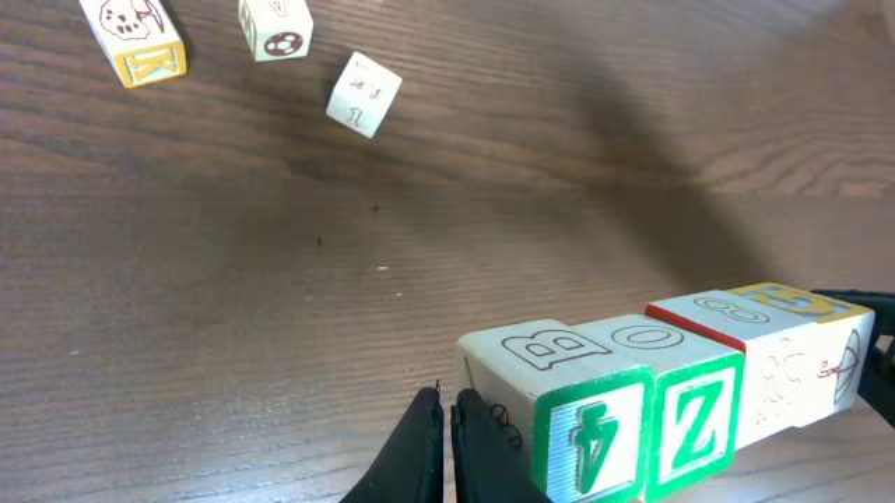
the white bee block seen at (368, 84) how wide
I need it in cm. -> 2.9 cm
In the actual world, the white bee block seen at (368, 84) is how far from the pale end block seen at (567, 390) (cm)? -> 21.6 cm
